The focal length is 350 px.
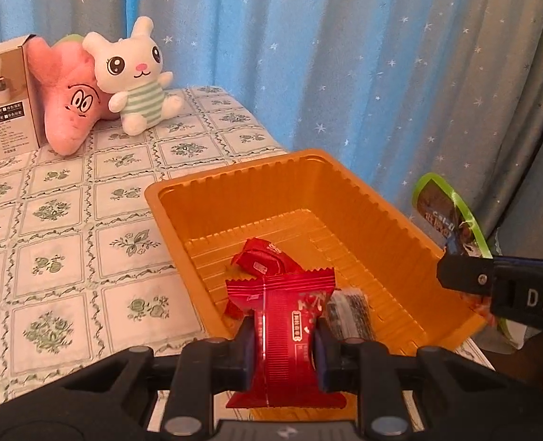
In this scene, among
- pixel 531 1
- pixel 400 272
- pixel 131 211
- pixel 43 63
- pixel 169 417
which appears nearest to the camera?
pixel 169 417

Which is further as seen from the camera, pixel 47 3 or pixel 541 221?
pixel 541 221

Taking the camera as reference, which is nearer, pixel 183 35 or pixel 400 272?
pixel 400 272

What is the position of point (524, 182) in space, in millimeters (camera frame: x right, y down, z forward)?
(847, -141, 963)

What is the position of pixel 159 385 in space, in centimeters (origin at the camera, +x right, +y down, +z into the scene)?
(-3.2, 4.6, 8.9)

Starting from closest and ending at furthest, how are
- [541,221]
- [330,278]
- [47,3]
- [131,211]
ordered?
1. [330,278]
2. [131,211]
3. [47,3]
4. [541,221]

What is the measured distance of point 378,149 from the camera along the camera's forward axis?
40.67 inches

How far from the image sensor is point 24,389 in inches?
8.43

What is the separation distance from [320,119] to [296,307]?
0.819 m

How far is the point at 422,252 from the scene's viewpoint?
0.303 m

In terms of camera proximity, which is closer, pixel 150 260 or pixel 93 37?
pixel 150 260

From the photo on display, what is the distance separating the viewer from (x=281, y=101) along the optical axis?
2.853ft

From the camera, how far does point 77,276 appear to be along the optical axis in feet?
1.027

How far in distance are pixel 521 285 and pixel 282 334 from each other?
0.093 m

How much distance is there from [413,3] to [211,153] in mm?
667

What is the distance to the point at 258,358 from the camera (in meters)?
0.128

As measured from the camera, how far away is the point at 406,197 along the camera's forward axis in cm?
114.8

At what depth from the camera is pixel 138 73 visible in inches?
19.23

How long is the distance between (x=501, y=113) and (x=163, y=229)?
3.300ft

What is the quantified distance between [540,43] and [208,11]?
0.928m

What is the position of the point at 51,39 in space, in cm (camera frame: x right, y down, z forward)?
(-49.8, -41.3, 60.4)

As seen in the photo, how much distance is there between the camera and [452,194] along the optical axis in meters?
0.181

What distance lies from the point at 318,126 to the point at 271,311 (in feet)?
2.722
